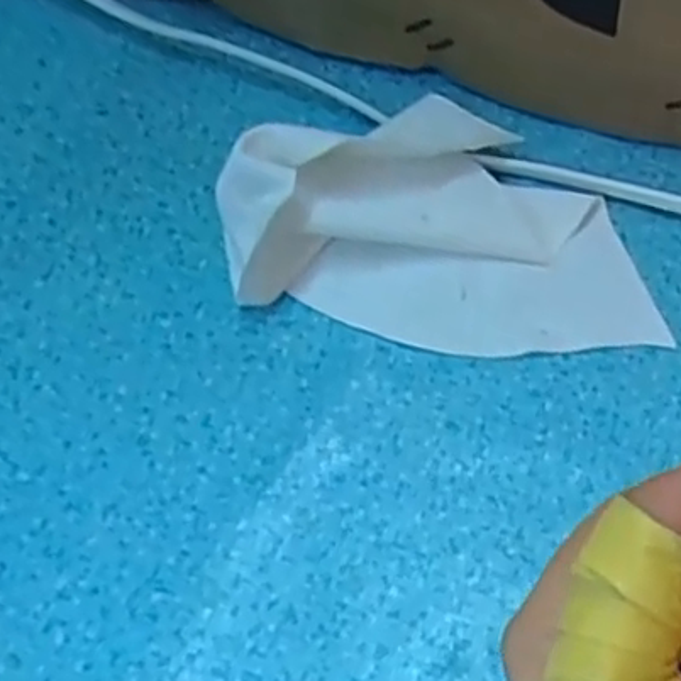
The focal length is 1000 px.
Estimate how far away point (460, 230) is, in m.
0.254
